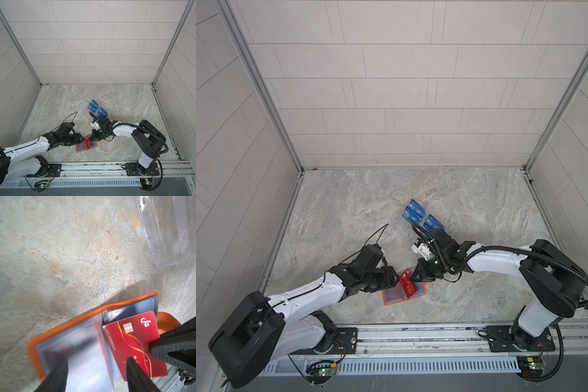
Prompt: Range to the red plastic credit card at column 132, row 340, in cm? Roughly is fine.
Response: The red plastic credit card at column 132, row 340 sits about 11 cm away.

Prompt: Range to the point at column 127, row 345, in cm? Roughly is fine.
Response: The point at column 127, row 345 sits about 12 cm away.

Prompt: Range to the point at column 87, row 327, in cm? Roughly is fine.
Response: The point at column 87, row 327 sits about 10 cm away.

